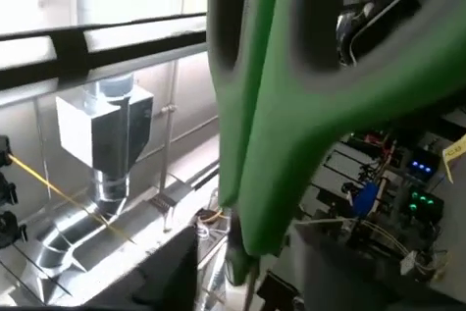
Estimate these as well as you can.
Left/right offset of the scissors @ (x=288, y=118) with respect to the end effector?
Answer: right by 5 millimetres
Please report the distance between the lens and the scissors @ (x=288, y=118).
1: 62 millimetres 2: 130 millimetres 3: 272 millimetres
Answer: 1
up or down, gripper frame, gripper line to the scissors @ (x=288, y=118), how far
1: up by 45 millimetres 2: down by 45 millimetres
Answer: 1
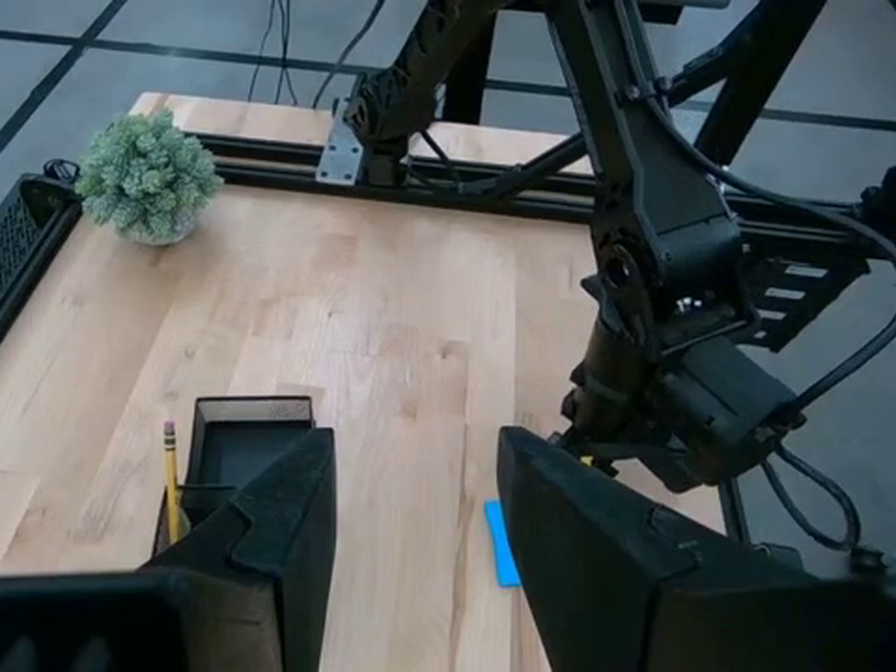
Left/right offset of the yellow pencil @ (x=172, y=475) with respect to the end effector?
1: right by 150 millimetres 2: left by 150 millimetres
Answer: 2
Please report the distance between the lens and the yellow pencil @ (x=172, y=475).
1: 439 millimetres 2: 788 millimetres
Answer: 1
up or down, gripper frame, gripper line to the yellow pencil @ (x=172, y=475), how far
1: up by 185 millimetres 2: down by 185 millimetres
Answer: 2
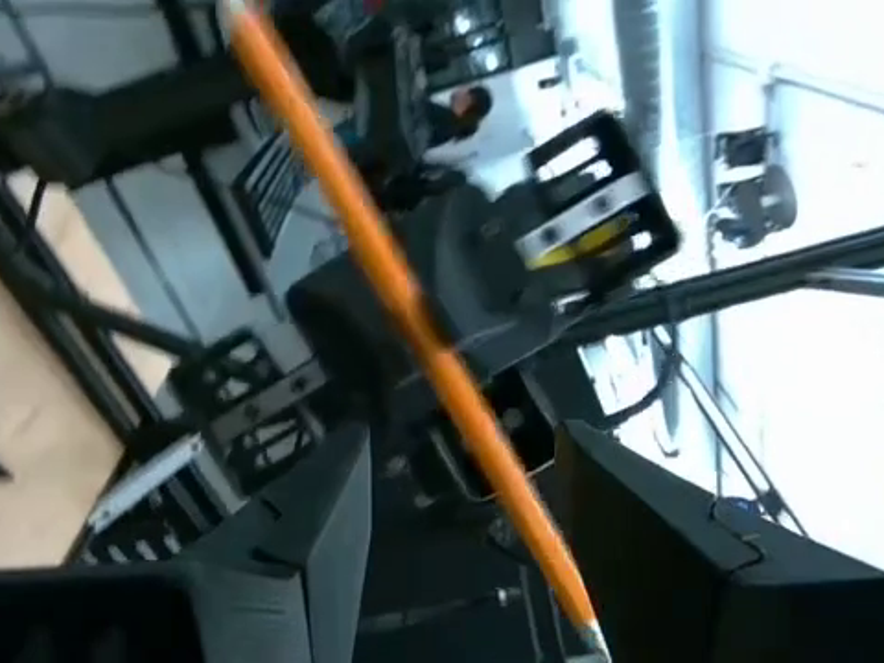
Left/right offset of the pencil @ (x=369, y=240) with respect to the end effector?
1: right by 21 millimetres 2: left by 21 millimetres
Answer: 2
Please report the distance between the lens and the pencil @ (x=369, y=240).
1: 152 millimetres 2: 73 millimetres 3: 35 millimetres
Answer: 1
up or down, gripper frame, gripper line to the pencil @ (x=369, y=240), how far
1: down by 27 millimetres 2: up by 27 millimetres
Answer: 2
